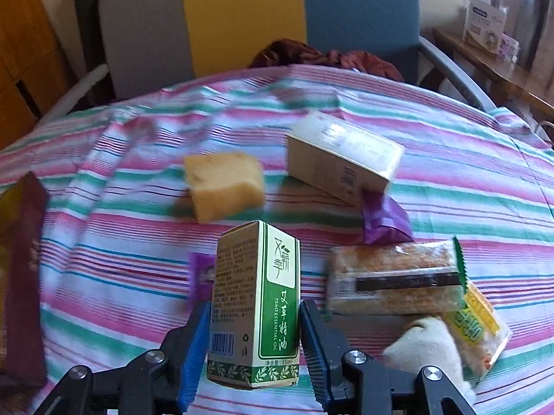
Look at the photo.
Find a cream box and give the pixel.
Answer: (346,160)
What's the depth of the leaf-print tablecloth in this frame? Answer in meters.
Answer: There isn't a leaf-print tablecloth in this view.
Where in the image do you see the sponge block, and how far from the camera (in meters)?
Answer: (225,185), 0.215 metres
At which pixel can you see a packed snack bar, and how far away, in meters?
Answer: (392,280), 0.156 metres
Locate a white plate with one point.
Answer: No white plate in view, so I can't say.
